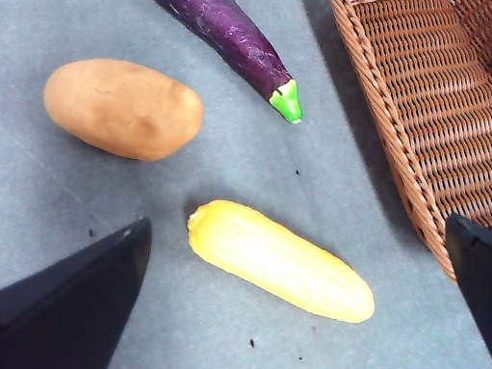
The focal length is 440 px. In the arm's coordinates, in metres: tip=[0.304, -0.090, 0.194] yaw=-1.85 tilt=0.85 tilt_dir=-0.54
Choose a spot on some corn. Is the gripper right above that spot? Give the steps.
Corn: at (233, 237)
Going straight down, the gripper lands at: (225, 299)
Offset right in the image ≈ -0.003 m
Offset up in the image ≈ 0.031 m
Image right, in the arm's axes = (cos(yaw), sin(yaw)) = (cos(-1.85), sin(-1.85)) = (-0.276, -0.961)
Image up, in the arm's axes = (-sin(yaw), cos(yaw)) = (0.961, -0.276)
Move = offset right × image right + offset up × image up = -0.003 × (-0.276, -0.961) + 0.031 × (0.961, -0.276) = (0.031, -0.006) m
Goal = tip + move = (0.304, -0.090) + (0.031, -0.006) = (0.335, -0.096) m
Length of the move = √(0.031² + (-0.006)²) = 0.032 m
Lined up (within 0.02 m)? 0.032 ≥ 0.02, so no
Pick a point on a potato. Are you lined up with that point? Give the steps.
Potato: at (120, 106)
Going straight down, the gripper lands at: (225, 299)
Offset right in the image ≈ -0.077 m
Offset up in the image ≈ 0.101 m
Image right, in the arm's axes = (cos(yaw), sin(yaw)) = (cos(-1.85), sin(-1.85)) = (-0.276, -0.961)
Image up, in the arm's axes = (-sin(yaw), cos(yaw)) = (0.961, -0.276)
Move = offset right × image right + offset up × image up = -0.077 × (-0.276, -0.961) + 0.101 × (0.961, -0.276) = (0.118, 0.046) m
Goal = tip + move = (0.304, -0.090) + (0.118, 0.046) = (0.422, -0.044) m
Length of the move = √(0.118² + 0.046²) = 0.127 m
Lined up (within 0.02 m)? 0.127 ≥ 0.02, so no
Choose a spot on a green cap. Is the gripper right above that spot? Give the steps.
Green cap: at (285, 99)
Going straight down, the gripper lands at: (225, 299)
Offset right in the image ≈ 0.032 m
Offset up in the image ≈ 0.145 m
Image right, in the arm's axes = (cos(yaw), sin(yaw)) = (cos(-1.85), sin(-1.85)) = (-0.276, -0.961)
Image up, in the arm's axes = (-sin(yaw), cos(yaw)) = (0.961, -0.276)
Move = offset right × image right + offset up × image up = 0.032 × (-0.276, -0.961) + 0.145 × (0.961, -0.276) = (0.131, -0.071) m
Goal = tip + move = (0.304, -0.090) + (0.131, -0.071) = (0.435, -0.161) m
Length of the move = √(0.131² + (-0.071)²) = 0.149 m
Lined up (within 0.02 m)? 0.149 ≥ 0.02, so no
